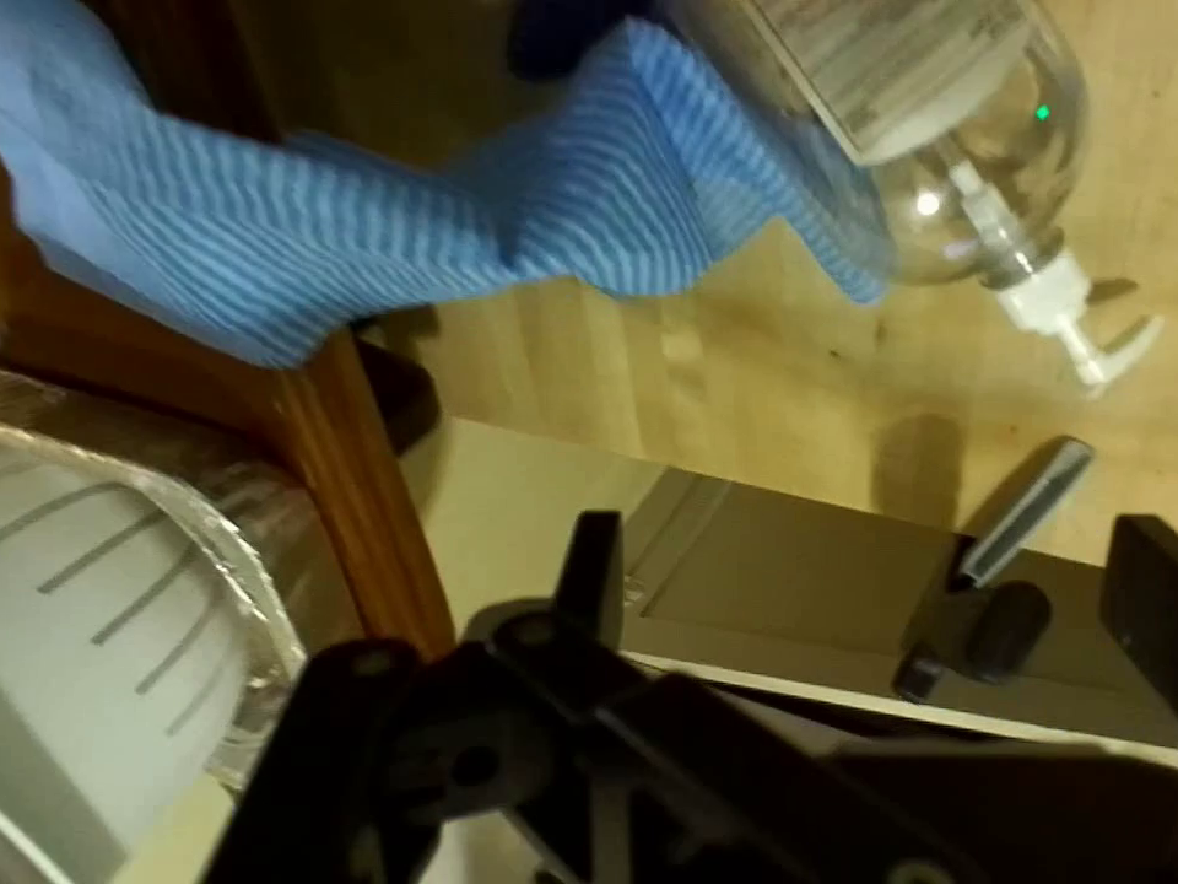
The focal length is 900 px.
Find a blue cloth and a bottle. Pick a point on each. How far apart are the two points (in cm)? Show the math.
Blue cloth: at (389, 233), depth ≈ 27.5 cm
Bottle: at (955, 124), depth ≈ 28.4 cm
Offset across the image ≈ 17.9 cm
Depth offset = 28.4 − 27.5 = 0.9 cm
Total distance = √(offset across the image² + depth offset²) = √(17.9² + 0.9²) = 17.9 cm
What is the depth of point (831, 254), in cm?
37.8
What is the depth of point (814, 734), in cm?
80.8
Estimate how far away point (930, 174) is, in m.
0.316
